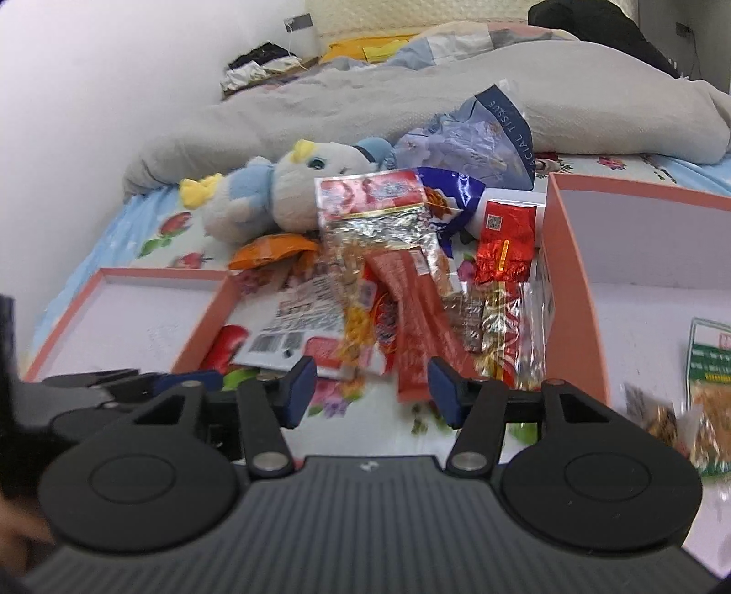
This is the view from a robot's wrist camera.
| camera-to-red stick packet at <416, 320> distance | 10.1 in |
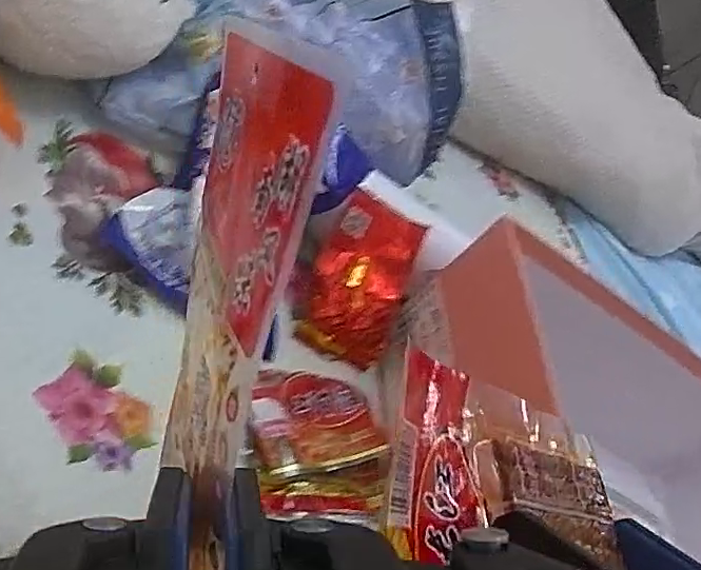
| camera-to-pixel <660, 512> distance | 24.3 in |
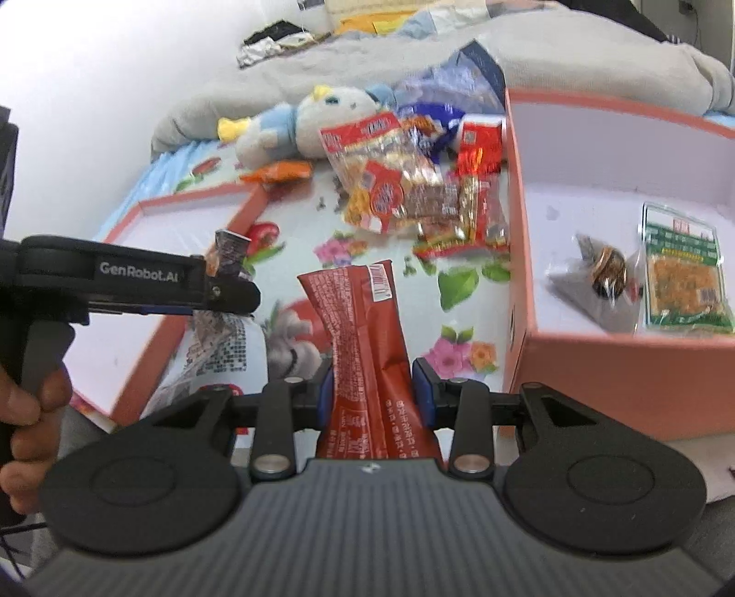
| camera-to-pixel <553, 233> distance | 11.9 in |
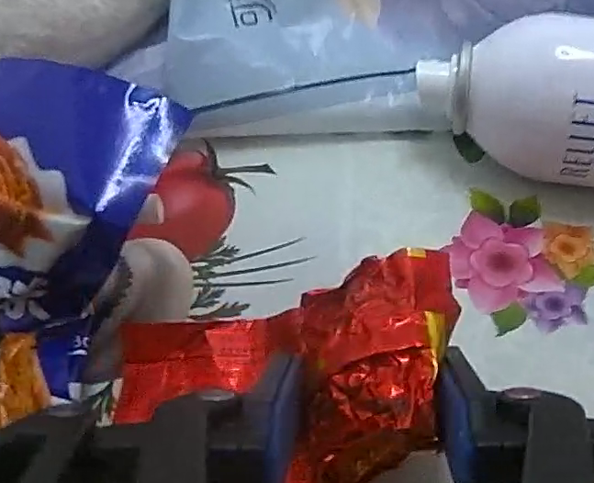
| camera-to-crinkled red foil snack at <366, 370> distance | 5.0 in |
